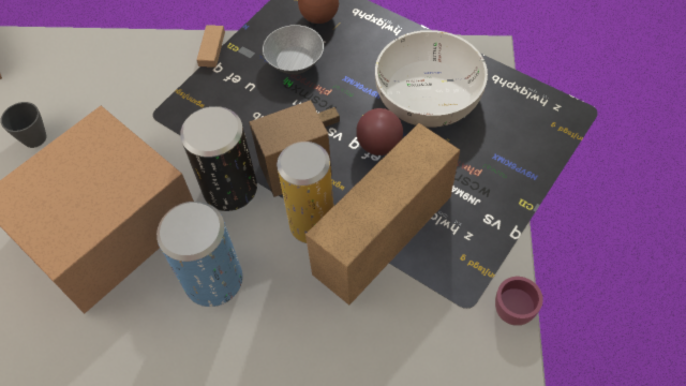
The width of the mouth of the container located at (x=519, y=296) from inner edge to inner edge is 39mm.
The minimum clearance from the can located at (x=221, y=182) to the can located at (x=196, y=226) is 53mm.
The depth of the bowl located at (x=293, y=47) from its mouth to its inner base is 24mm.
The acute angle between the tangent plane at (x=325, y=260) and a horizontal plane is 90°.
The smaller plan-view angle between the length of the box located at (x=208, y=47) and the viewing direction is 9°.
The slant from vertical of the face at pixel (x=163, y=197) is 1°.
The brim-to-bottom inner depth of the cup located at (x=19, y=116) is 42mm.
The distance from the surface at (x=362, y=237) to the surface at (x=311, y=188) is 71mm.
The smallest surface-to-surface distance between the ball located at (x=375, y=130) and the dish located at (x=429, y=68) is 7mm.
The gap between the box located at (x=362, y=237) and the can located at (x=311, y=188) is 16mm.
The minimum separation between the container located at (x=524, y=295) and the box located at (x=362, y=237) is 112mm.
